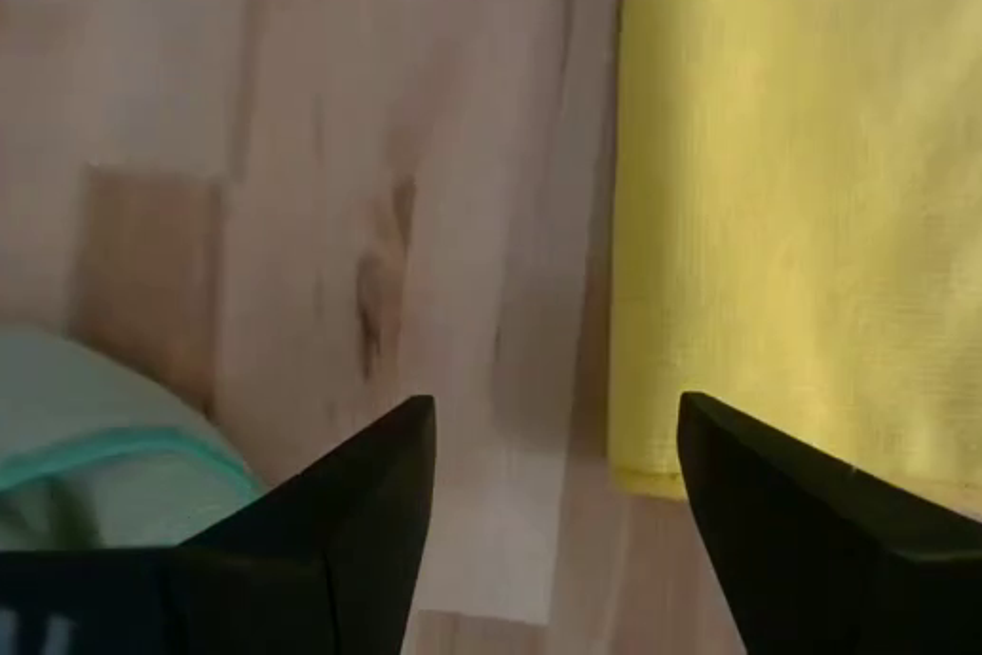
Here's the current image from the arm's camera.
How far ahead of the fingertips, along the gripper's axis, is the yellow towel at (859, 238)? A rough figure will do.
about 5 centimeters
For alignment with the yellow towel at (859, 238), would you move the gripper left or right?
right
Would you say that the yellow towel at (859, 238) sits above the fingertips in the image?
yes
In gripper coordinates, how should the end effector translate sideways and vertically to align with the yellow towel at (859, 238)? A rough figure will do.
7 centimeters right, 2 centimeters up
